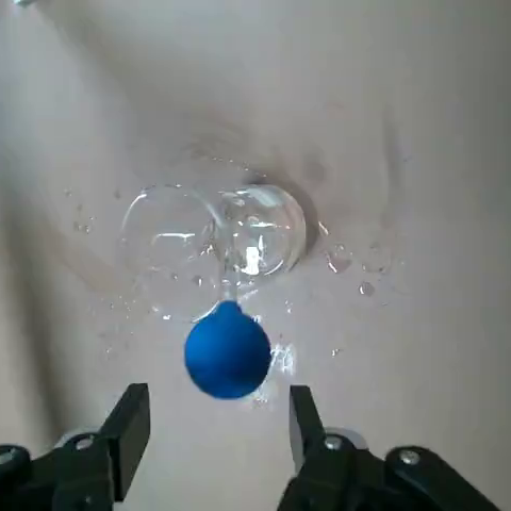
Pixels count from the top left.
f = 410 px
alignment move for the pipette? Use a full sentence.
To center the pipette on the tool axis, the gripper moves 0.1 inches to the right and 0.8 inches up.
